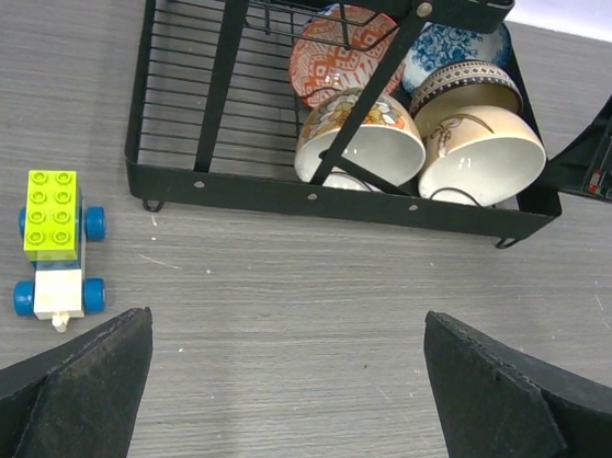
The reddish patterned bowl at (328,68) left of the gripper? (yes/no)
no

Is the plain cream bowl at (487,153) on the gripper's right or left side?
right

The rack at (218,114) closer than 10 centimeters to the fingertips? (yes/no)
no

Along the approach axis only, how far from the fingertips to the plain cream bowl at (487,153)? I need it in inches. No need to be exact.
11 inches

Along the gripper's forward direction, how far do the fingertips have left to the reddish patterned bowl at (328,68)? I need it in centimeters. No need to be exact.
36 centimeters

